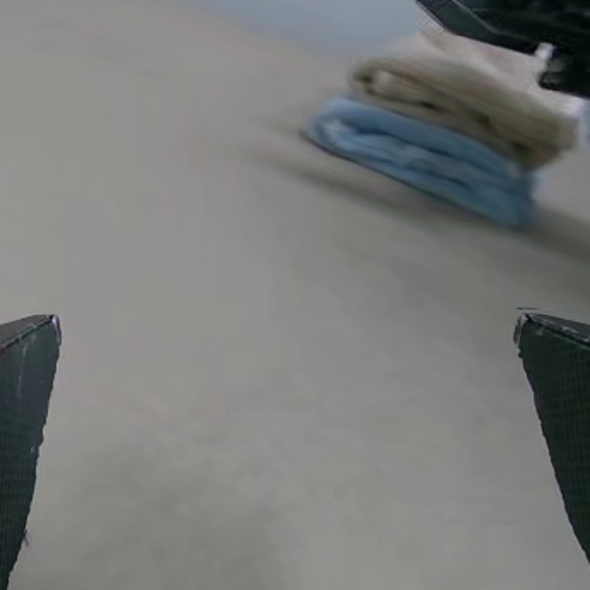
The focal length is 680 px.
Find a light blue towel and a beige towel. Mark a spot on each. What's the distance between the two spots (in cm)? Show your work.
Light blue towel: at (438, 161), depth: about 43.2 cm
Beige towel: at (469, 86), depth: about 42.3 cm
Gap in the image plane: about 4.9 cm
Depth gap = 43.2 - 42.3 = 0.9 cm
Distance = sqrt(gap in the image plane^2 + depth gap^2) = sqrt(4.9^2 + 0.9^2) = 5.0 cm
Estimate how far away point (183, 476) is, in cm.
19.5
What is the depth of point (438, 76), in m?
0.429
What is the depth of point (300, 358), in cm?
25.4
